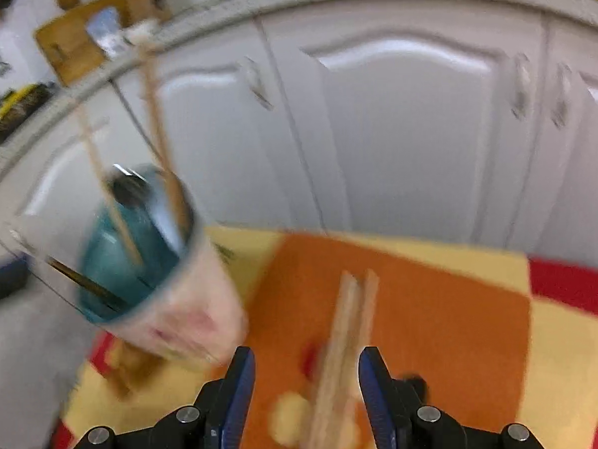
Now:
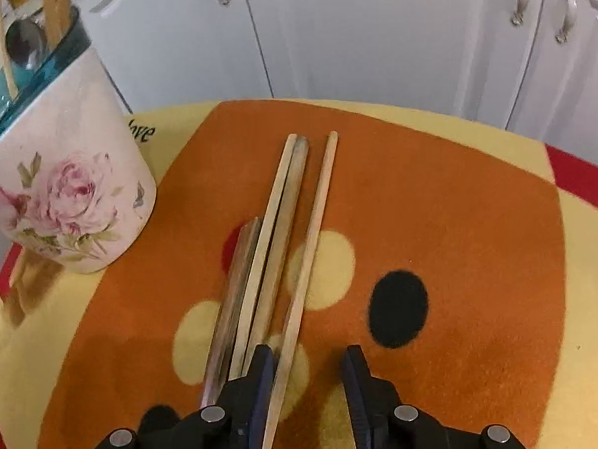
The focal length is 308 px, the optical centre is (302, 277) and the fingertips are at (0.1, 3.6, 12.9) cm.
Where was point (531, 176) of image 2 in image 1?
[513, 293]
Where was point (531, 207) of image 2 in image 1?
[508, 320]
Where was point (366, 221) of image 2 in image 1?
[394, 340]
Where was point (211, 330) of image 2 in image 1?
[298, 413]
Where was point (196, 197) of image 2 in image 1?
[279, 319]
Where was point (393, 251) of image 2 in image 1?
[410, 361]
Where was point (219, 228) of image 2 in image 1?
[296, 342]
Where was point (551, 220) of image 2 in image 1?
[523, 328]
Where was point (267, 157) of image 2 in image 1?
[327, 288]
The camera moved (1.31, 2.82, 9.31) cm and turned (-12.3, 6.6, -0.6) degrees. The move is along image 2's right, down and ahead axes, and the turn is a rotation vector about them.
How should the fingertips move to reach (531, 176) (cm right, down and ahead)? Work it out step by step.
In image 1: (513, 293)
Lens distortion: too large to triangulate
Depth: about 14.9 cm
Right of the camera: about 14.8 cm
Down from the camera: about -6.5 cm
Offset = (right, down, depth) - fingertips = (14.8, -6.5, 14.9) - (0.1, 3.6, 12.9) = (14.7, -10.1, 2.0) cm
Would the fingertips close on that exact spot? no
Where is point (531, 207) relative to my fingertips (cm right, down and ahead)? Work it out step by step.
In image 1: (508, 320)
Lens distortion: too large to triangulate
Depth: about 14.0 cm
Right of the camera: about 13.4 cm
Down from the camera: about -4.2 cm
Offset = (right, down, depth) - fingertips = (13.4, -4.2, 14.0) - (0.1, 3.6, 12.9) = (13.3, -7.8, 1.1) cm
Would the fingertips close on that exact spot? no
